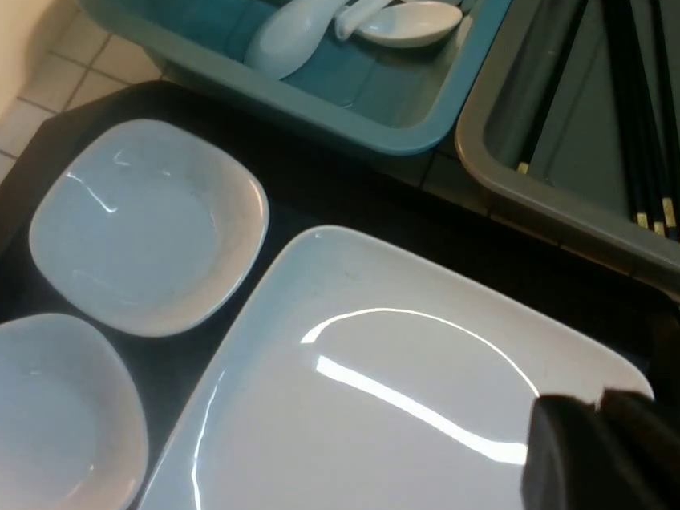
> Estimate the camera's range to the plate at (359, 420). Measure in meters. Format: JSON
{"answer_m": 0.414}
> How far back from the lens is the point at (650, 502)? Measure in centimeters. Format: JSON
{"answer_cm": 8.2}
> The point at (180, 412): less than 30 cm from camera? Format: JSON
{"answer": false}
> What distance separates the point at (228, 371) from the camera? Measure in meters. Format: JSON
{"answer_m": 0.415}
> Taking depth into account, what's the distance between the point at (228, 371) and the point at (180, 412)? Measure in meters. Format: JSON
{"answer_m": 0.036}
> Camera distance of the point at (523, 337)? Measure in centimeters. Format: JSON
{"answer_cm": 42.4}
